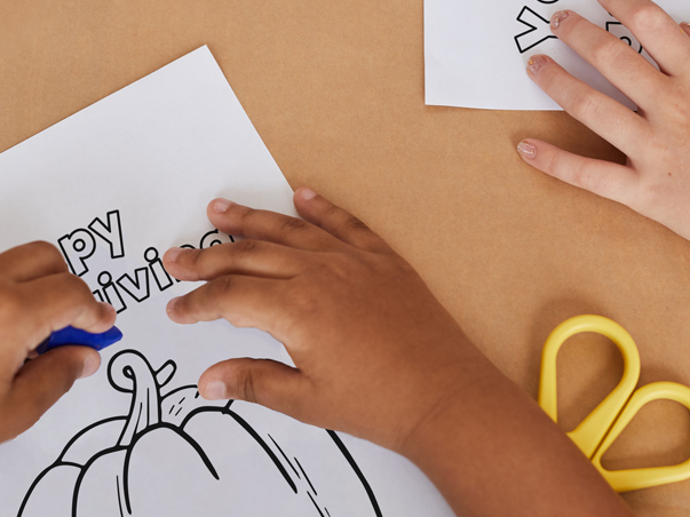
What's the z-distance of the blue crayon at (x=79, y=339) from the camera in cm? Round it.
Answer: 46 centimetres
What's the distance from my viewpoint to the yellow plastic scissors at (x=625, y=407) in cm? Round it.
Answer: 47 centimetres
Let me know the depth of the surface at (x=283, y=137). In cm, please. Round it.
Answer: 50 centimetres
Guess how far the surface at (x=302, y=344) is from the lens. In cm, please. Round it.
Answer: 45 centimetres
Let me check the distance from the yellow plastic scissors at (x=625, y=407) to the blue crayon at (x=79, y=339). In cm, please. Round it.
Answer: 25 centimetres
